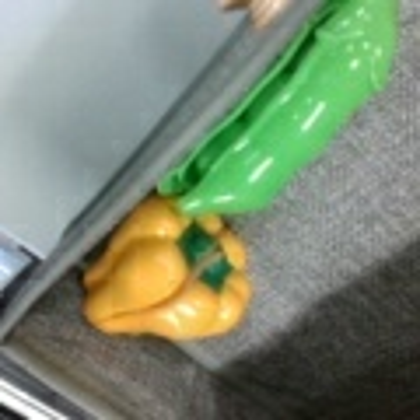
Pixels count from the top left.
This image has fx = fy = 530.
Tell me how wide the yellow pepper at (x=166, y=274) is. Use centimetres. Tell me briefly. Close to 5.0 cm.
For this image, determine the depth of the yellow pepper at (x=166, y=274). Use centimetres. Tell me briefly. That's 16.5 cm.
